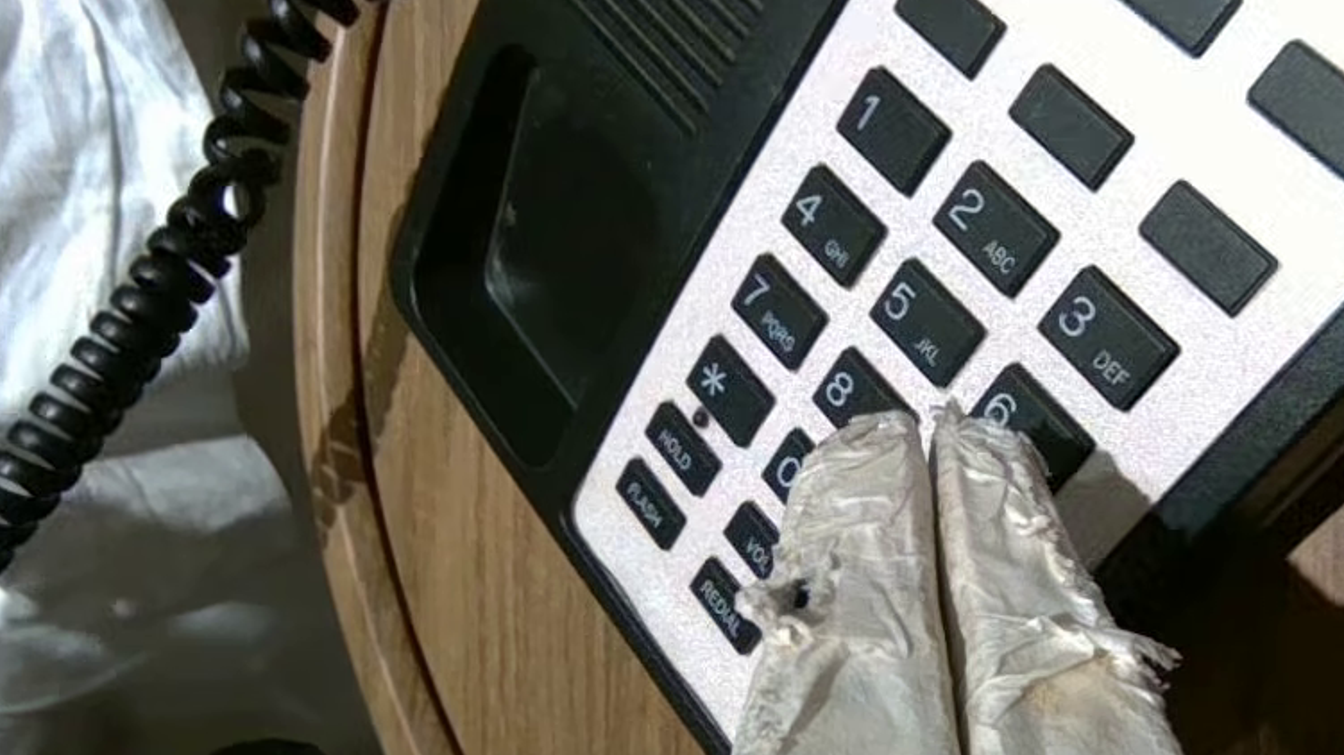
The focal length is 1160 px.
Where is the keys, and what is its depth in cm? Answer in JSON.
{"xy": [927, 321], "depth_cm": 14.6}
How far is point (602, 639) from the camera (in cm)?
24.7
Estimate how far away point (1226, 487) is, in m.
0.126
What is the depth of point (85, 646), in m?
0.487
